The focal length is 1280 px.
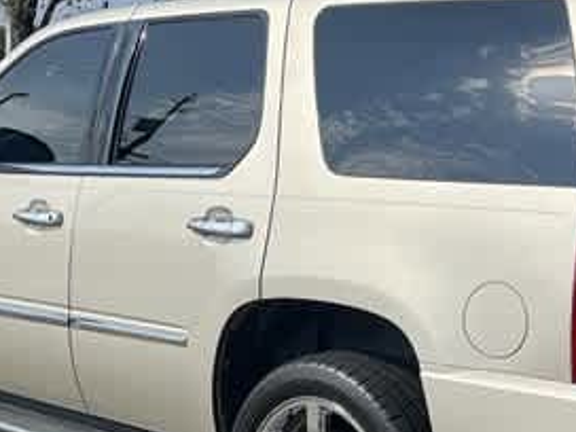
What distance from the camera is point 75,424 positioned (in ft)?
14.5

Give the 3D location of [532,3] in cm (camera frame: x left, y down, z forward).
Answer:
(-63, -54, 323)

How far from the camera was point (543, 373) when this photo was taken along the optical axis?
2992 mm

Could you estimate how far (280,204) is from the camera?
3620 millimetres

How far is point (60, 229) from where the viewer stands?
14.2 feet

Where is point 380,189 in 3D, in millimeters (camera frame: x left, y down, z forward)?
(-245, -70, 3381)

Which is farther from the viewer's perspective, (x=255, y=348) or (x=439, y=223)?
(x=255, y=348)

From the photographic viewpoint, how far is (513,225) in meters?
3.06

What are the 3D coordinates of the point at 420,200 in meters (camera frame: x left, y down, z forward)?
(-0.34, -0.04, 3.27)

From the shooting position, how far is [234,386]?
12.8ft

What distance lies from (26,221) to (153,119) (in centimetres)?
63

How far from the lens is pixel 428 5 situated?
3468mm

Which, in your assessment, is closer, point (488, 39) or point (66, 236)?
point (488, 39)

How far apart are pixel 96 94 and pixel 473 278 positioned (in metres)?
1.81

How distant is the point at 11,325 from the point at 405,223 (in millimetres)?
1815

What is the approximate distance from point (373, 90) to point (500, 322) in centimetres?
82

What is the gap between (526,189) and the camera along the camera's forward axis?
3.08m

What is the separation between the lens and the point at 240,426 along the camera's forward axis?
3.68 metres

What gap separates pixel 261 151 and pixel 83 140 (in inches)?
35.8

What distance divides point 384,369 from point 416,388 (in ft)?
0.33
